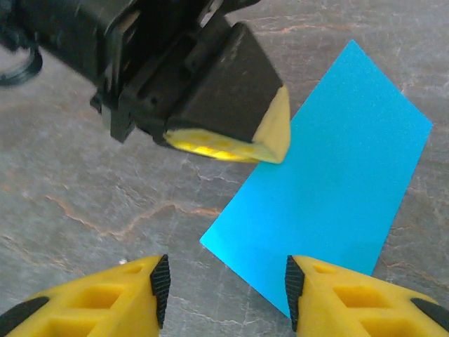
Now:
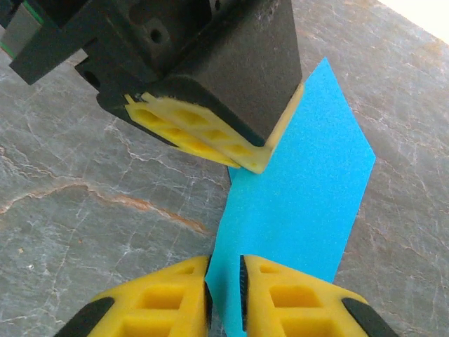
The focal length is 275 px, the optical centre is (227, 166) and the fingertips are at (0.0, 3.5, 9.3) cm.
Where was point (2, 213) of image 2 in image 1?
[129, 230]
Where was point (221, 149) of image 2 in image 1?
[237, 151]
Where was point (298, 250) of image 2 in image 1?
[338, 232]
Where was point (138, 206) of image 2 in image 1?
[209, 213]
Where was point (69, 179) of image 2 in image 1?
[163, 202]
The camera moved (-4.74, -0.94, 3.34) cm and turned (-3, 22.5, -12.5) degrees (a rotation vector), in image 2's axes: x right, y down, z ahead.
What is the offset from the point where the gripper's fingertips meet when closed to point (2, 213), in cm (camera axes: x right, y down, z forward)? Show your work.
Match in image 1: (129, 230)
Lens distortion: small, but the point shifts too little to triangulate reliably
Depth by eye ≈ 13.0 cm
Right of the camera ≈ -10.8 cm
Down from the camera ≈ 2.2 cm
Offset = (right, down, depth) − fingertips = (-10.8, 2.2, 13.0) − (0.0, 3.5, 9.3) = (-10.8, -1.3, 3.7) cm
Is that point where the fingertips would close? no
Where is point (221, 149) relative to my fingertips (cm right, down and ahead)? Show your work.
Match in image 1: (237, 151)
Lens distortion: small
Corrected for the turn = (237, 151) rotated by (3, -22.5, 12.5) degrees = (130, 125)
Shift in x = 130 − 221 = -91 px
Pixels from centre = 130 − 227 = -97 px
Depth = (focal length × move right − pixels from centre × move ahead) / shift = (275 × (-4.74) − (-97) × 3.34) / (-91) = (-1303.5 − (-323.98)) / (-91) = -979.52 / (-91) = 10.8 cm
Right of the camera = (x − centre x) × depth / focal length = (221 − 227) × 10.8 / 275 = -0.2 cm
Down from the camera = (y − centre y) × depth / focal length = (149 − 166) × 10.8 / 275 = -0.7 cm
Offset = (right, down, depth) − fingertips = (-0.2, -0.7, 10.8) − (0.0, 3.5, 9.3) = (-0.2, -4.2, 1.5) cm
Is that point where the fingertips would close? no
